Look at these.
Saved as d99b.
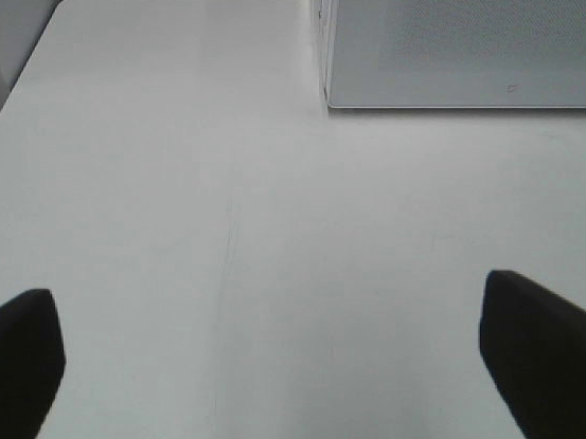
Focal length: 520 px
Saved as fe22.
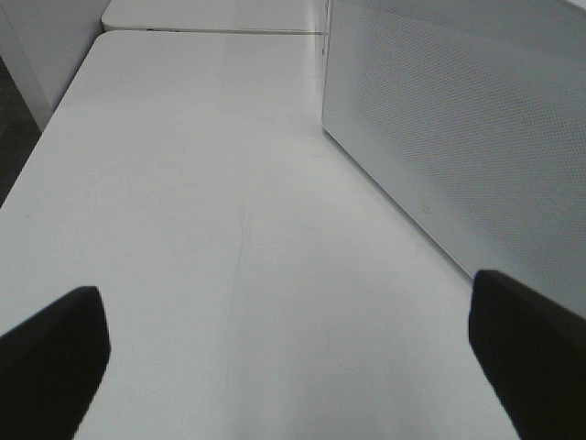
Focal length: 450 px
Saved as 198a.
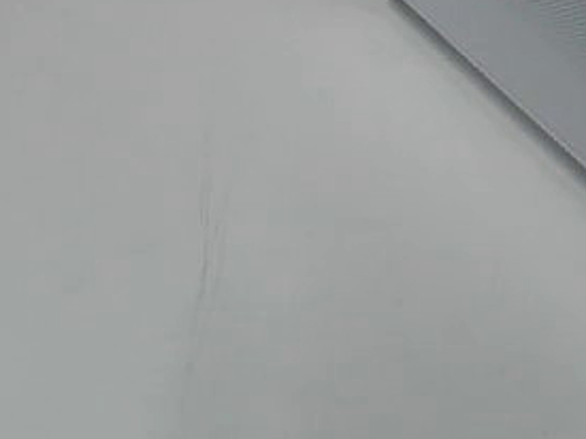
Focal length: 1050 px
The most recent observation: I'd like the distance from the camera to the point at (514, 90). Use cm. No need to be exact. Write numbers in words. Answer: Fifty-one centimetres.
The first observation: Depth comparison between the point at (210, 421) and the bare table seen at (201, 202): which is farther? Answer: The bare table seen at (201, 202).
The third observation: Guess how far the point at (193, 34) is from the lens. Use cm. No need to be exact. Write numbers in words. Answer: Fifty-six centimetres.
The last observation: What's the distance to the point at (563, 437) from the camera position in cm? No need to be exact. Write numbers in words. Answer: Forty centimetres.
